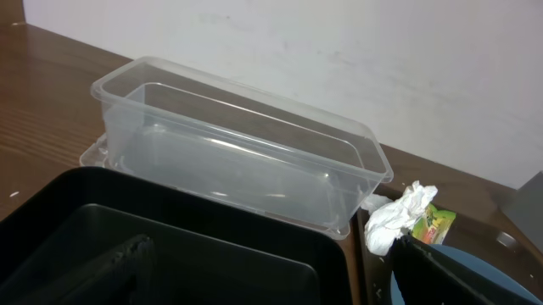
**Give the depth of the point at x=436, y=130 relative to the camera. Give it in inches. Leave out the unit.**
24.2

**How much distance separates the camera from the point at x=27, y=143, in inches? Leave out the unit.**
12.2

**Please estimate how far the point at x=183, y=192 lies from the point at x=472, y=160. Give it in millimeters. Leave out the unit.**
678

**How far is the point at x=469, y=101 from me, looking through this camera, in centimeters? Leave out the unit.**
57.5

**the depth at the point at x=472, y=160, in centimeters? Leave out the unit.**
64.8

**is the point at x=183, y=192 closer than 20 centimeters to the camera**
No

